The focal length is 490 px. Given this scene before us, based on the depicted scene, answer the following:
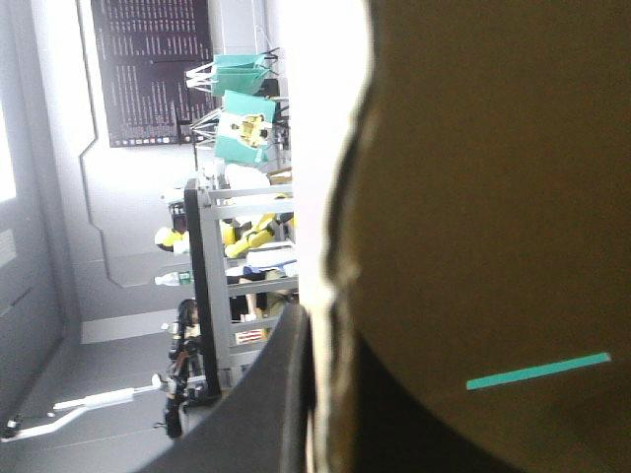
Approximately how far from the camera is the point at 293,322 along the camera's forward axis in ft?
0.342

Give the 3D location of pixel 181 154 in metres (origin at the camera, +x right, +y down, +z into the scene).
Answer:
(-1.402, -0.630, 5.287)

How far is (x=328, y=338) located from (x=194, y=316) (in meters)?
2.680

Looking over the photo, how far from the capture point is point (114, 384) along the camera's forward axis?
467.0 cm

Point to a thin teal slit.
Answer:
[537,370]

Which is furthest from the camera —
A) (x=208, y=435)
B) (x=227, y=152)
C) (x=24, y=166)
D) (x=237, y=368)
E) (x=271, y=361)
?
(x=24, y=166)

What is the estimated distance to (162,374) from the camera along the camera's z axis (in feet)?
6.421

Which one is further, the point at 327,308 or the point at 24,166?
the point at 24,166

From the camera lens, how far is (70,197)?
5.250m

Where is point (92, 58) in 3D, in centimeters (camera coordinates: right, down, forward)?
(-217.2, -152.7, 488.0)

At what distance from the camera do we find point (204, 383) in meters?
1.910

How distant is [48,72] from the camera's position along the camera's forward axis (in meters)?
4.882

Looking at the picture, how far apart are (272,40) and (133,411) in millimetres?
3609

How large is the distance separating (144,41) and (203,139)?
188.7 centimetres

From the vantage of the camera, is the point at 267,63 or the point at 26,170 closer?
the point at 267,63

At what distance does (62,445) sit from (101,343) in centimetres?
185.8

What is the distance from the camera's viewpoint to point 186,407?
70.34 inches

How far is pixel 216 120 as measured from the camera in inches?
135.04
